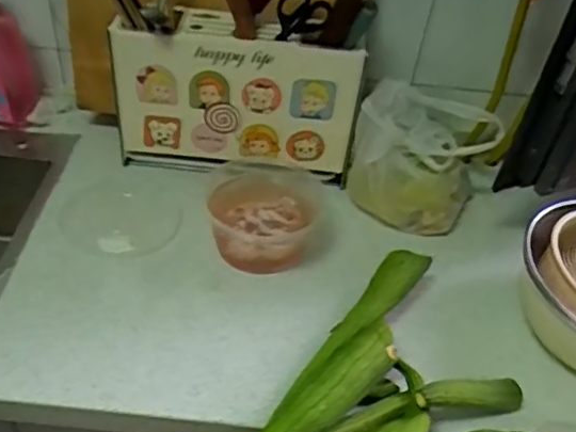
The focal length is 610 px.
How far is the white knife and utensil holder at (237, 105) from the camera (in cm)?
90.9
